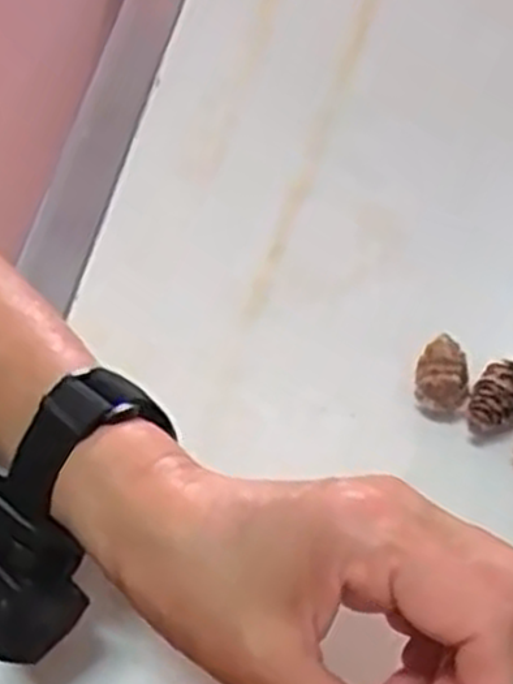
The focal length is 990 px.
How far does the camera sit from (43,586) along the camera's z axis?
316mm

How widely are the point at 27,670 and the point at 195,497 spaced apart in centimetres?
10.8

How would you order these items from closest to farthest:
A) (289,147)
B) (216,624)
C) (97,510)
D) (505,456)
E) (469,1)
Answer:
(216,624) → (97,510) → (505,456) → (289,147) → (469,1)

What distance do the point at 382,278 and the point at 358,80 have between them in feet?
0.419

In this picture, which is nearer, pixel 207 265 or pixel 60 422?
pixel 60 422

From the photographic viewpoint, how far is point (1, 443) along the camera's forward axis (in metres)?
0.345

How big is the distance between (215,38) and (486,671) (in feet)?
1.254

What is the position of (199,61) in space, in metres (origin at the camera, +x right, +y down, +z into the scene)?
(-0.028, -0.139, 0.522)

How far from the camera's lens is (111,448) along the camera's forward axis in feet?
1.029

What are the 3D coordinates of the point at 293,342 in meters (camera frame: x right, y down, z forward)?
(0.016, 0.000, 0.435)

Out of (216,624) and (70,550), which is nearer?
(216,624)

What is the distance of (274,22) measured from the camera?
546 mm

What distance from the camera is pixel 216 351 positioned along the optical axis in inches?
16.87

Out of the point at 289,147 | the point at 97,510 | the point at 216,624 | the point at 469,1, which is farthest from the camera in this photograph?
the point at 469,1

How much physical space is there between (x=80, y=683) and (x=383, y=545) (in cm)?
14.8

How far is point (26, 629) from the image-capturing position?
0.313m

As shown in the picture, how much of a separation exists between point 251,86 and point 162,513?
28.7 centimetres

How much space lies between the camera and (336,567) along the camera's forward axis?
26.2 cm

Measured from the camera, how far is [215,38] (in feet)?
1.754

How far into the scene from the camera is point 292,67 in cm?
52.8

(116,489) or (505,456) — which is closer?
(116,489)

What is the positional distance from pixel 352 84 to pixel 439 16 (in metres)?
0.069

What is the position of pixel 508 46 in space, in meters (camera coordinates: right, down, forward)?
(0.134, -0.155, 0.546)
